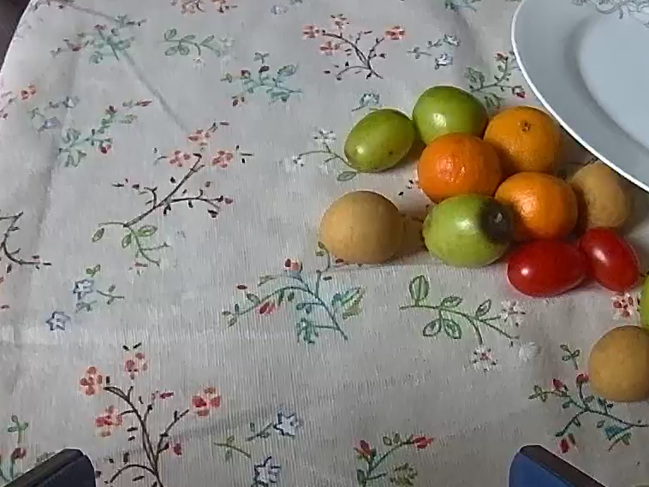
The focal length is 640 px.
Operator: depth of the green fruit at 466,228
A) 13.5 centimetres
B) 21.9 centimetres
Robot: B
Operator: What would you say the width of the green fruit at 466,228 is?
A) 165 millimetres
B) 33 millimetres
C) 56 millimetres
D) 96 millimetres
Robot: B
